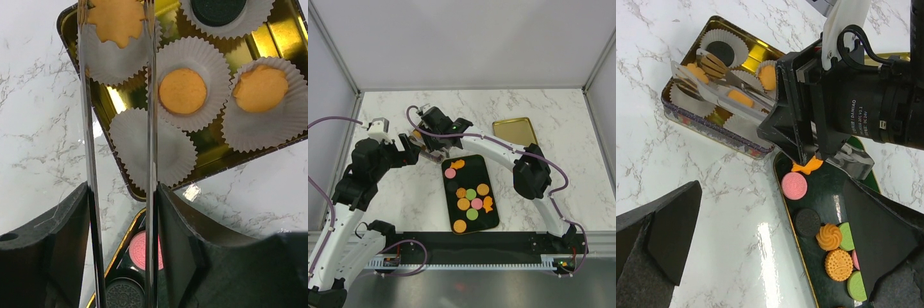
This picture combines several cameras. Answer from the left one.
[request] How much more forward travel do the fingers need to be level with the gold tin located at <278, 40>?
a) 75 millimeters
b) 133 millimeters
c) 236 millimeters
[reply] b) 133 millimeters
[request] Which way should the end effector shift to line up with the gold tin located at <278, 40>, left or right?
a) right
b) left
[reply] a) right
